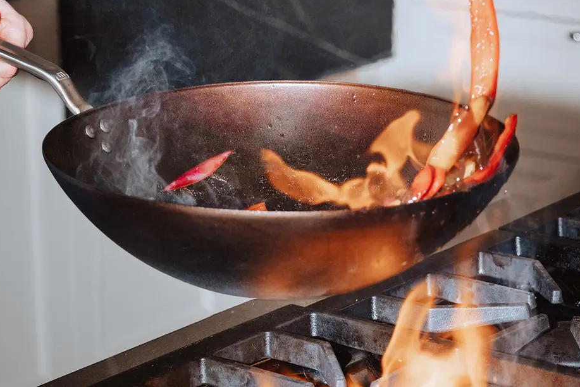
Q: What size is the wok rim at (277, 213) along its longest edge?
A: 282 millimeters
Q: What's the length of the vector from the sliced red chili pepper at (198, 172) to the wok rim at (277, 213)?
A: 217 millimeters
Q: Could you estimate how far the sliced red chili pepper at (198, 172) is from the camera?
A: 1035 millimeters
